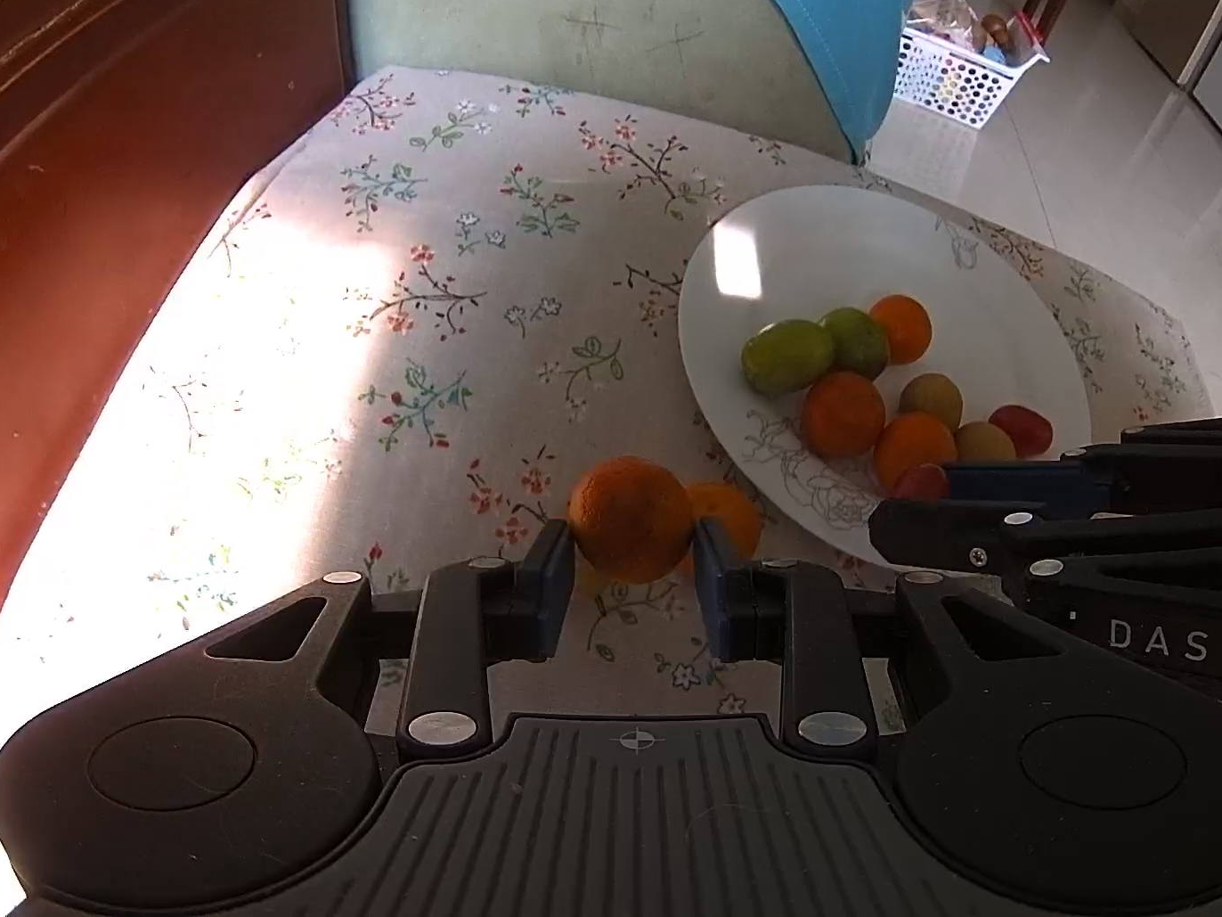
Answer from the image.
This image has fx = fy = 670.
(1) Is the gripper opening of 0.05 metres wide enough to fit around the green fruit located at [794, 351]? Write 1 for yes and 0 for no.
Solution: 1
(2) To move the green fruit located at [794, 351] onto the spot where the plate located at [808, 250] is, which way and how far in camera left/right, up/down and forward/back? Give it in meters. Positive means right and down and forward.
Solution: (+0.023, -0.050, +0.065)
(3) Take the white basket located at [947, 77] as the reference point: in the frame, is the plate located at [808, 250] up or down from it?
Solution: down
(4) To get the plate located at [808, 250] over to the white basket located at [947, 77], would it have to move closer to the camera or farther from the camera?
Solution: farther
